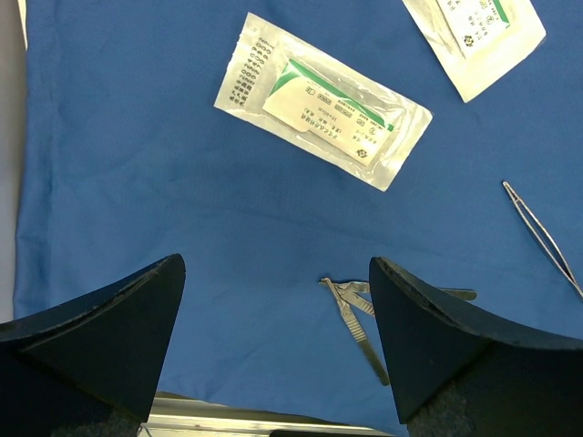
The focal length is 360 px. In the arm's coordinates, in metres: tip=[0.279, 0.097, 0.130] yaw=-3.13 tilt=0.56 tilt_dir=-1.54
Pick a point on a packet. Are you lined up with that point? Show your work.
Packet: at (284, 86)
Spot straight below the gripper: (287, 196)
Offset right in the image ≈ -0.001 m
Offset up in the image ≈ 0.073 m
Image right, in the arm's axes = (cos(yaw), sin(yaw)) = (cos(-3.13), sin(-3.13)) = (-1.000, -0.012)
Image up, in the arm's axes = (-sin(yaw), cos(yaw)) = (0.012, -1.000)
Move = offset right · image right + offset up · image up = -0.001 · (-1.000, -0.012) + 0.073 · (0.012, -1.000) = (0.002, -0.073) m
Target = tip + move = (0.279, 0.097) + (0.002, -0.073) = (0.281, 0.024) m
Length of the move = √(0.002² + (-0.073)²) = 0.073 m
Lined up (within 0.02 m)? 0.073 ≥ 0.02, so no
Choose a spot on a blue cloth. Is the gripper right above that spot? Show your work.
Blue cloth: at (142, 173)
Spot straight below the gripper: (287, 196)
Offset right in the image ≈ -0.101 m
Offset up in the image ≈ 0.016 m
Image right, in the arm's axes = (cos(yaw), sin(yaw)) = (cos(-3.13), sin(-3.13)) = (-1.000, -0.012)
Image up, in the arm's axes = (-sin(yaw), cos(yaw)) = (0.012, -1.000)
Move = offset right · image right + offset up · image up = -0.101 · (-1.000, -0.012) + 0.016 · (0.012, -1.000) = (0.101, -0.015) m
Target = tip + move = (0.279, 0.097) + (0.101, -0.015) = (0.380, 0.082) m
Length of the move = √(0.101² + (-0.015)²) = 0.102 m
Lined up (within 0.02 m)? 0.102 ≥ 0.02, so no
